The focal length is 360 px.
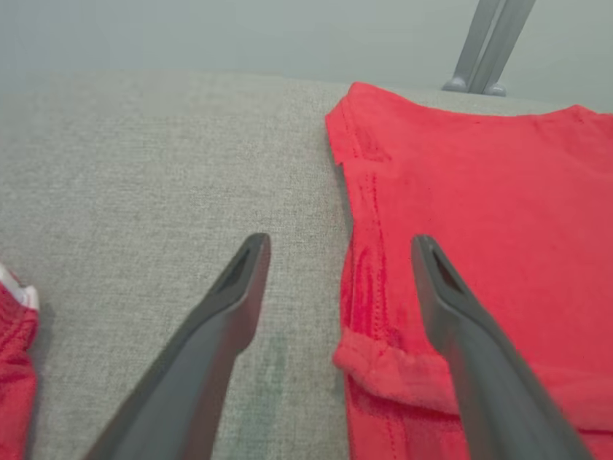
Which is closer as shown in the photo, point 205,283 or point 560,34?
point 205,283

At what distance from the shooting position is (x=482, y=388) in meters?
0.06

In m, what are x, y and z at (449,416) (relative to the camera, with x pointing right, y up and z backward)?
(0.051, -0.067, -0.123)

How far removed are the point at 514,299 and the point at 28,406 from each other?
0.654ft

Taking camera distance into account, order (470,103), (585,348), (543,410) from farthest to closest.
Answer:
(470,103) → (585,348) → (543,410)

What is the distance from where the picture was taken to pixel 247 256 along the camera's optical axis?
0.10m

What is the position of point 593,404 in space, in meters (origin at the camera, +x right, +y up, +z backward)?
(0.099, -0.061, -0.114)

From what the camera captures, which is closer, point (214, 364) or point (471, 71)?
point (214, 364)

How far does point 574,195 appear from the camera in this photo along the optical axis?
0.21 meters

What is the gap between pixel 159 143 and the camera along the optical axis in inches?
9.06

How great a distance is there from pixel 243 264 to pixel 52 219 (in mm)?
148

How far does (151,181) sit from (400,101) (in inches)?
6.67

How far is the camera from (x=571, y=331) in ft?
0.50

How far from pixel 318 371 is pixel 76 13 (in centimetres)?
65.4

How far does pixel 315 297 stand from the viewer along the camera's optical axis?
0.525ft

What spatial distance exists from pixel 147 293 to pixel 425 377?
0.395ft

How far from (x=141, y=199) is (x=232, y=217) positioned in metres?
0.05

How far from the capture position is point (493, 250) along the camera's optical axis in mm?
177

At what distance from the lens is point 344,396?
0.14 m

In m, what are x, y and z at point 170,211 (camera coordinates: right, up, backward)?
(-0.071, 0.010, -0.191)

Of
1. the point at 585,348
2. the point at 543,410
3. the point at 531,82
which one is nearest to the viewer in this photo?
the point at 543,410

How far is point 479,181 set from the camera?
212mm

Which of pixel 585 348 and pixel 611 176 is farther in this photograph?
pixel 611 176
